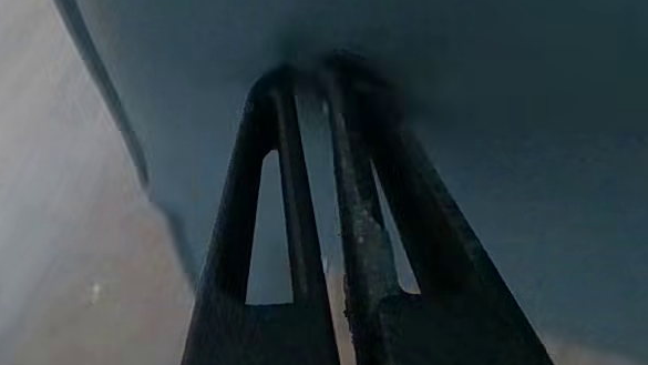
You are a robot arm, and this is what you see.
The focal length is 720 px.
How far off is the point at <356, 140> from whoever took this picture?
About 0.113 metres from the camera.
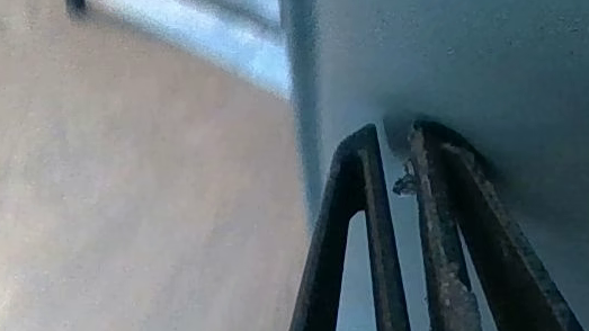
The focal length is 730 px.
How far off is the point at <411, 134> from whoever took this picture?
About 0.135 metres from the camera.
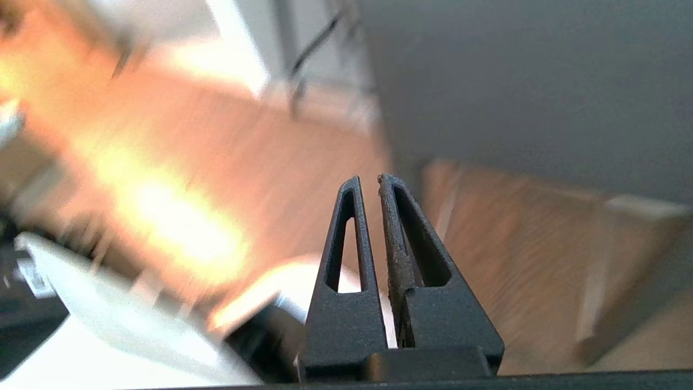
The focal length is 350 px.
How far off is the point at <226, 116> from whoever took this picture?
About 1.529 metres from the camera.
